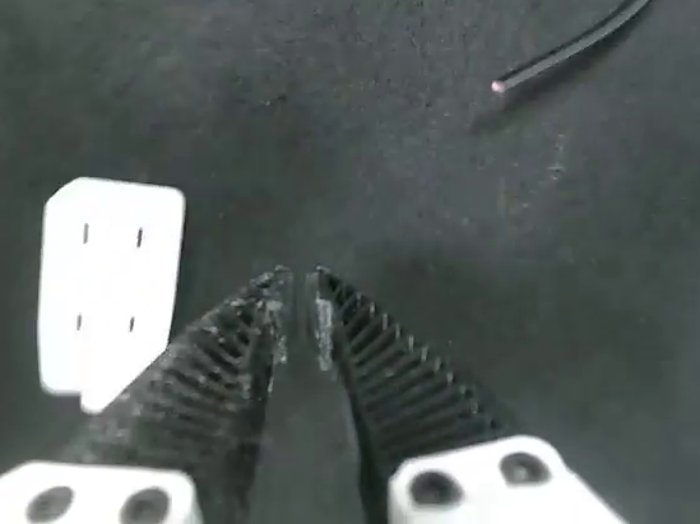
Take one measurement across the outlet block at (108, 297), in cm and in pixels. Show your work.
True size ≈ 3.5 cm
Endpoints: (38, 289), (174, 305)
Size in pixels = √((174 − 38)² + (305 − 289)²) = 137 px
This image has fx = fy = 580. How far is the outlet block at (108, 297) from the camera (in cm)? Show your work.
Distance = focal length × true size ÷ size in pixels = 580 × 3.5 ÷ 137 = 14.8 cm
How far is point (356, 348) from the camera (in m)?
0.108
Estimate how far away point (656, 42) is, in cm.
16.4
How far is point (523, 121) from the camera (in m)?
0.163
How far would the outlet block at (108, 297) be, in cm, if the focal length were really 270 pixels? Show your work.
Distance = focal length × true size ÷ size in pixels = 270 × 3.5 ÷ 137 = 6.9 cm
